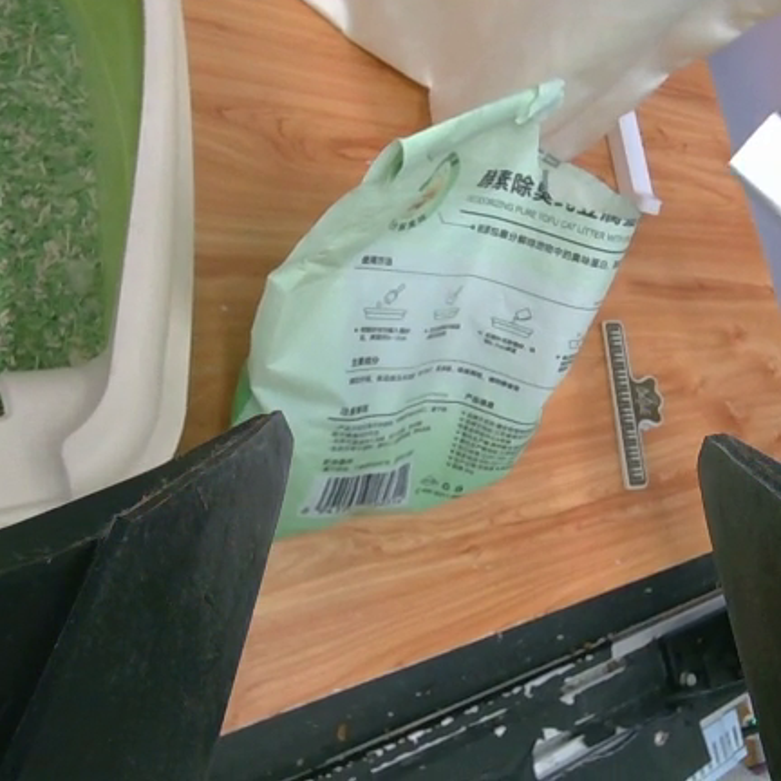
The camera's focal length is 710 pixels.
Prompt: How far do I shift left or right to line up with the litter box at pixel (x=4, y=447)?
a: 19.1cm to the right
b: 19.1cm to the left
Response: b

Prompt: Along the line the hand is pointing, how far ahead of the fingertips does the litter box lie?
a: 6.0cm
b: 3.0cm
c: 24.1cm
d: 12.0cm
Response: a

